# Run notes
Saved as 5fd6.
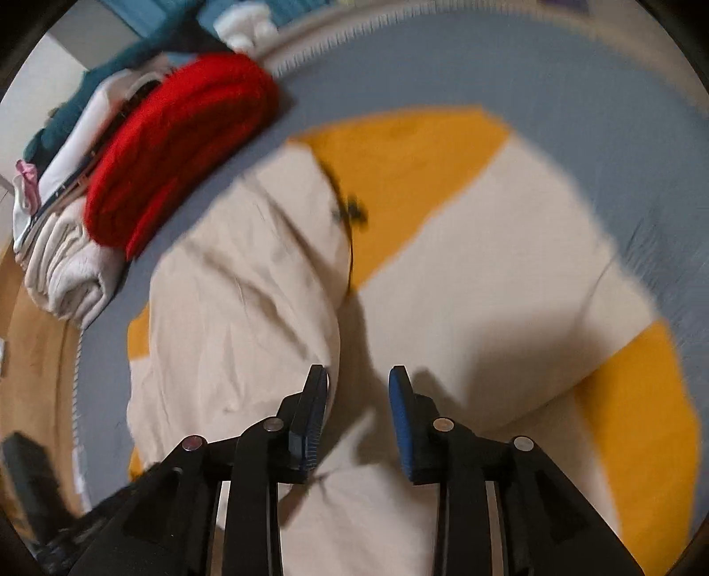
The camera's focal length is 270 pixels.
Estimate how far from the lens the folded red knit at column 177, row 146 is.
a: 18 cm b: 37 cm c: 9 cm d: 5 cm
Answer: b: 37 cm
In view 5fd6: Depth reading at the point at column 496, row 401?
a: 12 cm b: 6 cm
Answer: a: 12 cm
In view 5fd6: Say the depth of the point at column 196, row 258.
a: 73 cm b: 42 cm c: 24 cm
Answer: c: 24 cm
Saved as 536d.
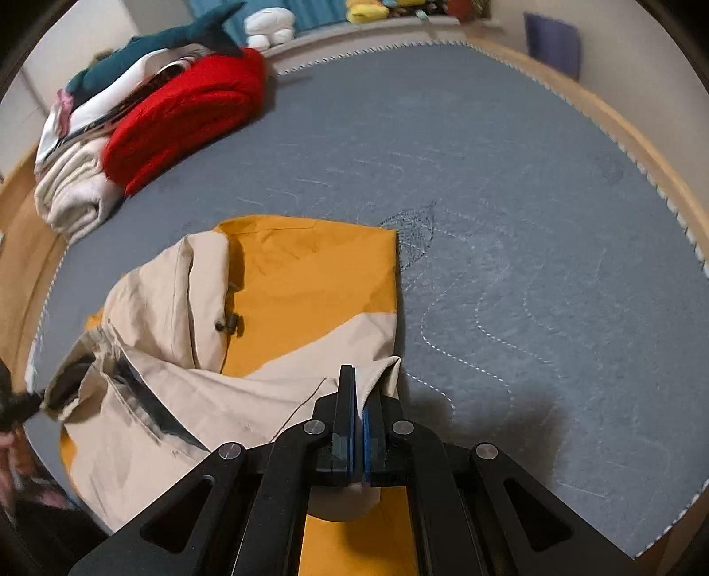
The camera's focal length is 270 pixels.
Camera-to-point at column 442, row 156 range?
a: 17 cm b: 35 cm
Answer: b: 35 cm
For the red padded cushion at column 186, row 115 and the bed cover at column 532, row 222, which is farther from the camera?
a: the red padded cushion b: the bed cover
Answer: a: the red padded cushion
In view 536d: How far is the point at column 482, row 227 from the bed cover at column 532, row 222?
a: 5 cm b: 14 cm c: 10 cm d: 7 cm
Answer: d: 7 cm
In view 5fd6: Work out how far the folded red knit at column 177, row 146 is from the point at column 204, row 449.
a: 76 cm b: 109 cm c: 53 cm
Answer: c: 53 cm
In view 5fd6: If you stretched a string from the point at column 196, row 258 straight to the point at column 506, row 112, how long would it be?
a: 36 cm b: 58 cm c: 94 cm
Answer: a: 36 cm
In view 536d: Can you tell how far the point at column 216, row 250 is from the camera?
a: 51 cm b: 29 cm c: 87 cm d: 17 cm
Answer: b: 29 cm
